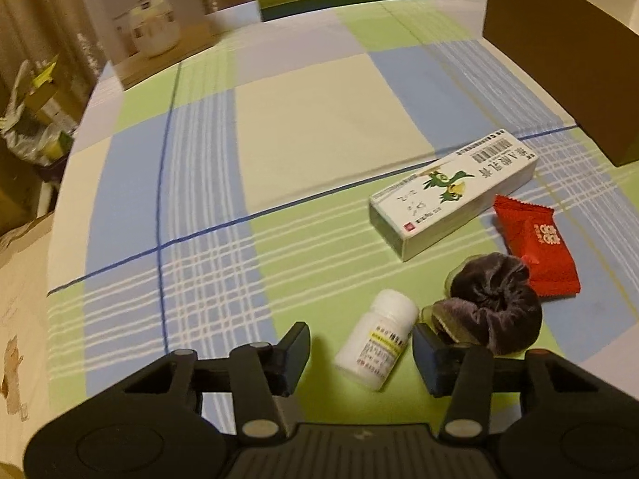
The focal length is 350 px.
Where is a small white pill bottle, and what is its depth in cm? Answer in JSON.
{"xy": [378, 339], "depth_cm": 15.9}
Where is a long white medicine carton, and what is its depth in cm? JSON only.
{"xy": [453, 188], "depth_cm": 20.7}
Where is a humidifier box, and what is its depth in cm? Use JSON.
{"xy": [143, 16], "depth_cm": 27.4}
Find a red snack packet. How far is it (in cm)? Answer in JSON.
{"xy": [536, 243], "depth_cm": 18.5}
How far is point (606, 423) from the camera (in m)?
0.05
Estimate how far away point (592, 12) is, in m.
0.20
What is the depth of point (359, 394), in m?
0.17
